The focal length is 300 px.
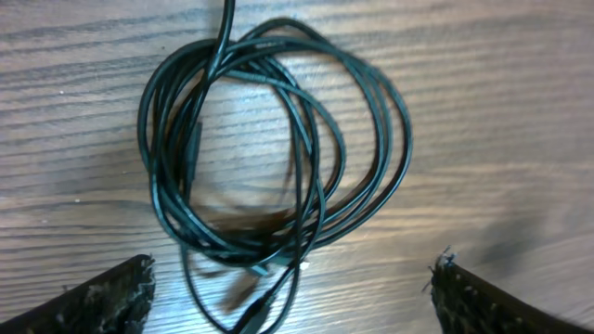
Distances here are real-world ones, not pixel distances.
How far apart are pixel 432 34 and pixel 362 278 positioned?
0.186 metres

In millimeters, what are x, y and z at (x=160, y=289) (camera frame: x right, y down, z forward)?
(-87, 77, 189)

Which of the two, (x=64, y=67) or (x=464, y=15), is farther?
(x=464, y=15)

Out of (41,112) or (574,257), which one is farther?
(574,257)

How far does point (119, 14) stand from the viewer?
0.515 ft

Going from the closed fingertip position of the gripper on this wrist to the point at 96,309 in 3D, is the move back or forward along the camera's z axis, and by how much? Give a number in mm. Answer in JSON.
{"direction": "back", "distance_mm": 27}

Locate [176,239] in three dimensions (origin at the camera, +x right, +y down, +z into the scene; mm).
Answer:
(-71, 43, 176)

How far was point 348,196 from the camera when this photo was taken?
215mm

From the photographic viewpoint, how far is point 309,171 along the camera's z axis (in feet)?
0.665

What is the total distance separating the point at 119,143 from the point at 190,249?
0.239 feet

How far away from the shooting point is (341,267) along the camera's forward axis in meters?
0.225

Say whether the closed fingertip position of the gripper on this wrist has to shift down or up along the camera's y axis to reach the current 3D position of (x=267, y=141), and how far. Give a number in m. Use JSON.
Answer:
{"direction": "up", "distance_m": 0.050}

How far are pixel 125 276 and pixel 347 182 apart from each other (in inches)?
6.18

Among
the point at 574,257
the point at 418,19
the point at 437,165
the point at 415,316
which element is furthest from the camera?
the point at 574,257

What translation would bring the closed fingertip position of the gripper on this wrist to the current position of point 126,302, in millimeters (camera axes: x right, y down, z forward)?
(-45, 3, -15)

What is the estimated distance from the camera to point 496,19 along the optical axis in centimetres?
22.4

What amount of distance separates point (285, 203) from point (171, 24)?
12.5 cm

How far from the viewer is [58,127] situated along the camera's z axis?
0.519 feet

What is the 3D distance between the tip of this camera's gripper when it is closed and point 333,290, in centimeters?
14.7

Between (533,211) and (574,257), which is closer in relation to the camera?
(533,211)

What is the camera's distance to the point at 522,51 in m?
0.236

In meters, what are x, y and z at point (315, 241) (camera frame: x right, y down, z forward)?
(0.012, 0.050, 0.204)

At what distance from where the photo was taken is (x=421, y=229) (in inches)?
9.44

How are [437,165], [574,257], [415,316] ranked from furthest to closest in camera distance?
[574,257]
[415,316]
[437,165]

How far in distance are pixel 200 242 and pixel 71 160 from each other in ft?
0.273

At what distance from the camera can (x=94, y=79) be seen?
0.521 ft

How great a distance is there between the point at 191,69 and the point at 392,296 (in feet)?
0.731
